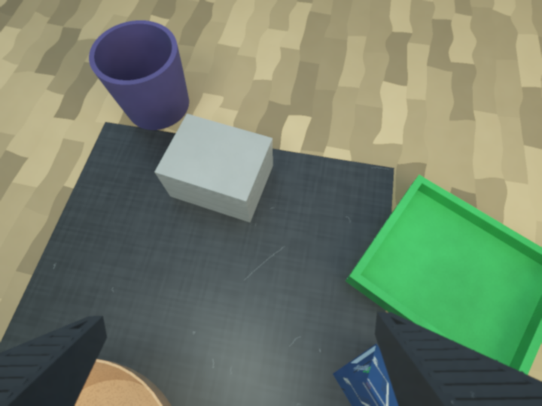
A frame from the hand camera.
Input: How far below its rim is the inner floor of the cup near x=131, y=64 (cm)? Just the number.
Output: 5.8
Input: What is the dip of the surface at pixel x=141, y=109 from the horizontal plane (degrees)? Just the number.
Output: 85
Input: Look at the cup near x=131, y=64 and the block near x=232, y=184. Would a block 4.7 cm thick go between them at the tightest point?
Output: No
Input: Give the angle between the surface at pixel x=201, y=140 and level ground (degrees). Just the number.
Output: 0
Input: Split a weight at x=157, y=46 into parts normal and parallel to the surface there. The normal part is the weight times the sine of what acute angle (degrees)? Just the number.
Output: 4
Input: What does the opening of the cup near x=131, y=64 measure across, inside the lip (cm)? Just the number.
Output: 5.9
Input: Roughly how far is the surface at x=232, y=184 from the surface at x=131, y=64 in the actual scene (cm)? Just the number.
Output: 15.9
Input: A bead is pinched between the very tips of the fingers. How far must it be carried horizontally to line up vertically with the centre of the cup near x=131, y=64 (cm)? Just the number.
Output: 22.6
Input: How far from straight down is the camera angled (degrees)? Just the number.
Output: 24
